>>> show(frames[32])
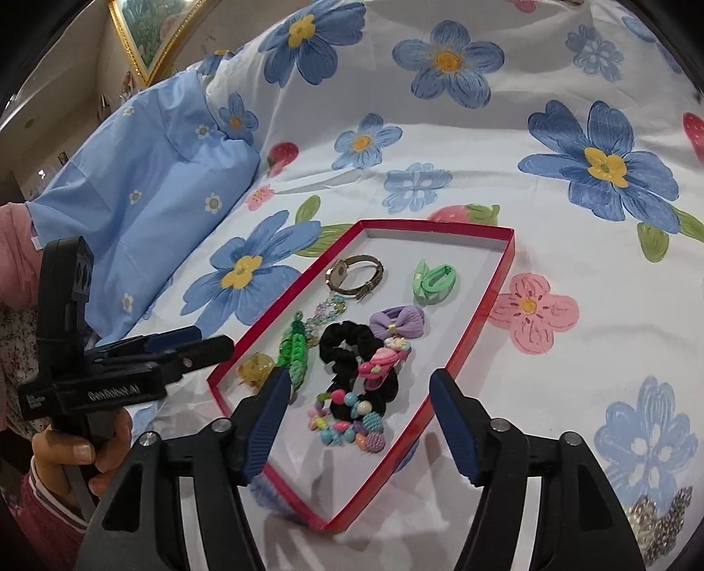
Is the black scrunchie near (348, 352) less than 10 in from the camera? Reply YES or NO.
YES.
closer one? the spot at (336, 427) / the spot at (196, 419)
The spot at (336, 427).
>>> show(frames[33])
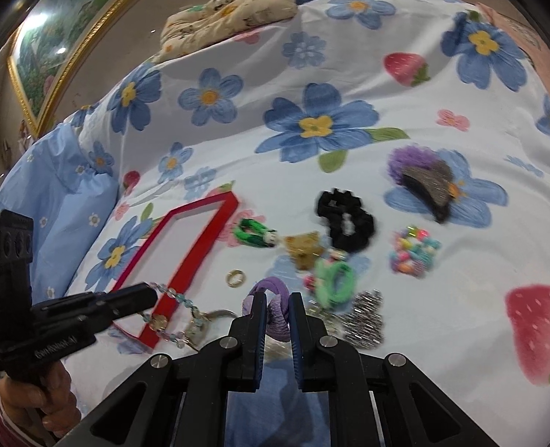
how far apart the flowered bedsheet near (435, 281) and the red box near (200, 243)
Approx. 11.9 in.
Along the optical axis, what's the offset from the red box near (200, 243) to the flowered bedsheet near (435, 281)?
Approx. -6.2 in.
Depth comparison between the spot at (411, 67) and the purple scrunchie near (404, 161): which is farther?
The spot at (411, 67).
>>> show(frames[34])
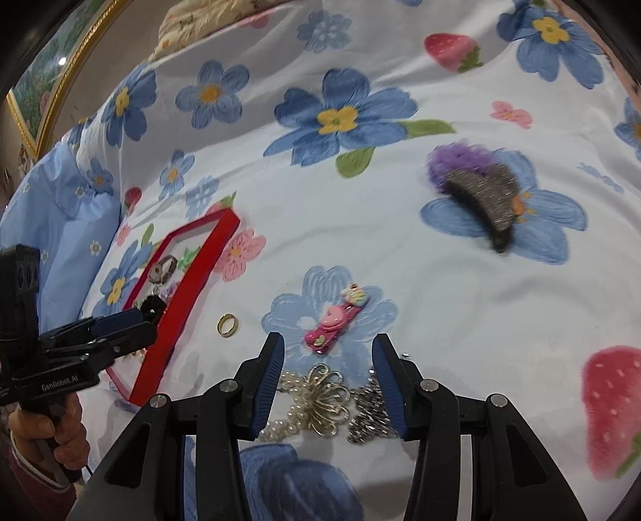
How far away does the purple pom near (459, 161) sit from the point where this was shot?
Approx. 7.9 in.
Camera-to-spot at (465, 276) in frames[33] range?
Approx. 5.9 in.
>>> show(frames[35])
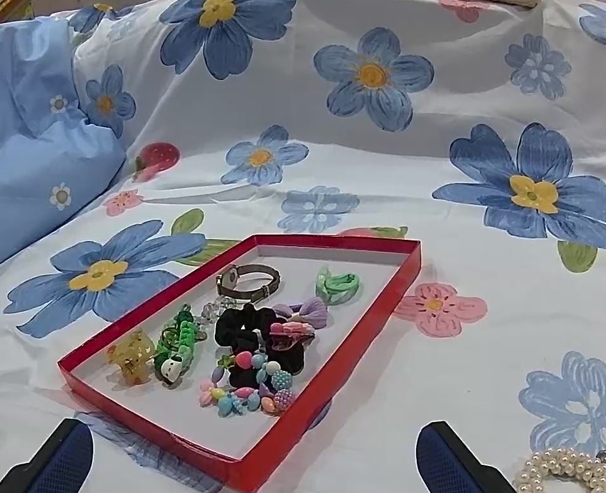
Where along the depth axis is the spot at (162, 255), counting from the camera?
Approx. 19.0 in.
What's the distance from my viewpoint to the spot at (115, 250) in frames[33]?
Approx. 20.6 in.
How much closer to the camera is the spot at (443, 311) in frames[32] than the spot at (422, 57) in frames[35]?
12.6 in.
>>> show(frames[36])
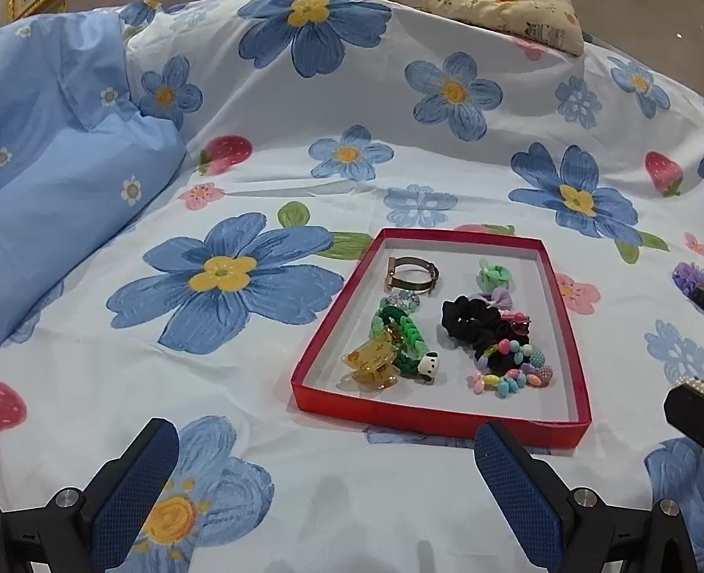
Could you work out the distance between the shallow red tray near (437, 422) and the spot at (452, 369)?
Approx. 2.8 in.
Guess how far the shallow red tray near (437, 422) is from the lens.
Approx. 8.3 in.
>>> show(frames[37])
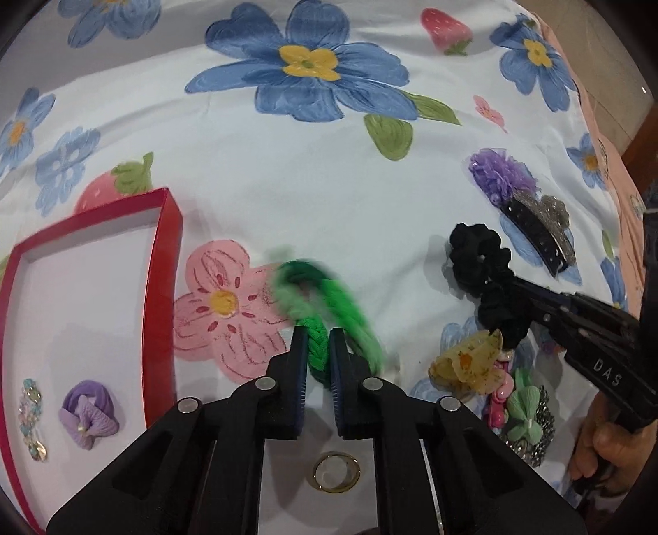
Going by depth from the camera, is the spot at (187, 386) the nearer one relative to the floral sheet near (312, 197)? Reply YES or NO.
YES.
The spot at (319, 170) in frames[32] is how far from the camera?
Approx. 19.6 in.
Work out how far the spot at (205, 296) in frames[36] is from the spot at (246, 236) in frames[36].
Approx. 5.1 in.
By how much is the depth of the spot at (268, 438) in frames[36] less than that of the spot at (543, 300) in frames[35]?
4.7 in.
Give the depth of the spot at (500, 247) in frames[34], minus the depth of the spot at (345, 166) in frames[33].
-7.4 in.
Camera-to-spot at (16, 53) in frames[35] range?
Approx. 27.7 in.
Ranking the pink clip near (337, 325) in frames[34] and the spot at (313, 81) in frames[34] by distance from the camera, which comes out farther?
The spot at (313, 81) in frames[34].
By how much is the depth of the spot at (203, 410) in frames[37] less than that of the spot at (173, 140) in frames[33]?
21.6 in.
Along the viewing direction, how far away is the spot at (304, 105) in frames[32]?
Approx. 18.1 in.
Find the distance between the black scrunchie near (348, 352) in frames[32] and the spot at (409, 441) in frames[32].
Approx. 3.6 in.
